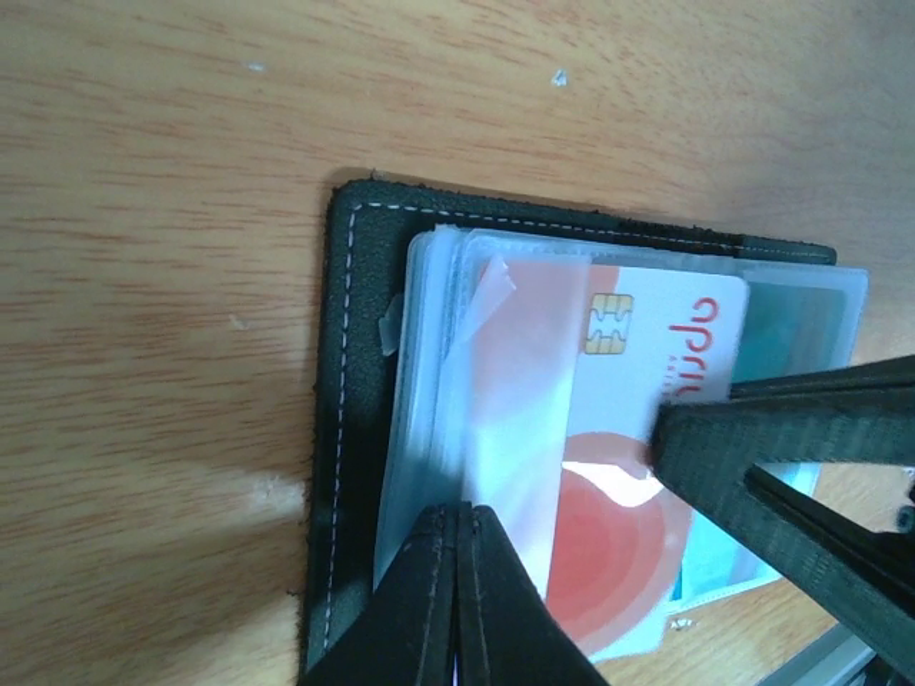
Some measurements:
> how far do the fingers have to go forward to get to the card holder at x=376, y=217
1.0cm
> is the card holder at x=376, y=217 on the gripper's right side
Nope
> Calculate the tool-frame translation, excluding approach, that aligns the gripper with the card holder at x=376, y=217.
Left: 1.2cm, then up: 5.2cm
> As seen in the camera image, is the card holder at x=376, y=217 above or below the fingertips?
Above
